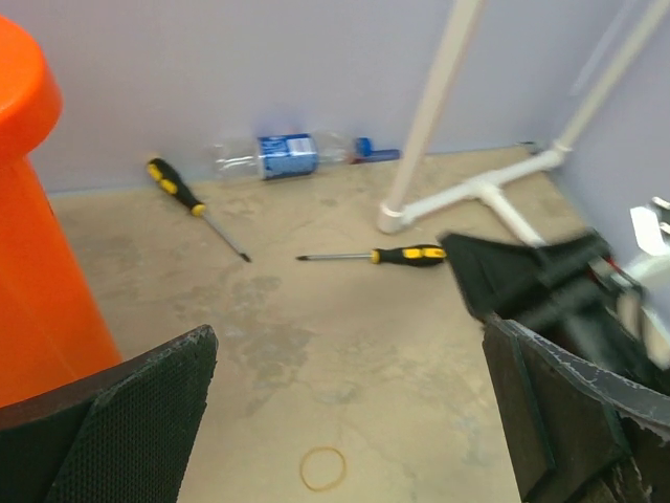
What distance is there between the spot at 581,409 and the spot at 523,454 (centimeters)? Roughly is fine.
4

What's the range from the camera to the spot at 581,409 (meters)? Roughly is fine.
0.08

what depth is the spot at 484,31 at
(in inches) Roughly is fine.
24

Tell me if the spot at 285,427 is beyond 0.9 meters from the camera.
no

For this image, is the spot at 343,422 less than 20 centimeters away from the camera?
no

